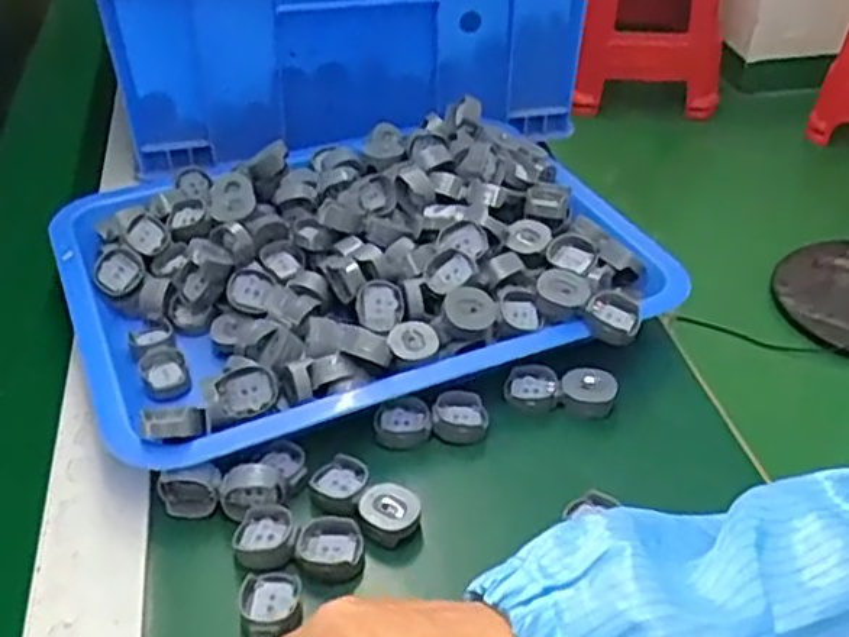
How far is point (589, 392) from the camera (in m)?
0.461
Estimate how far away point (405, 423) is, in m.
0.445
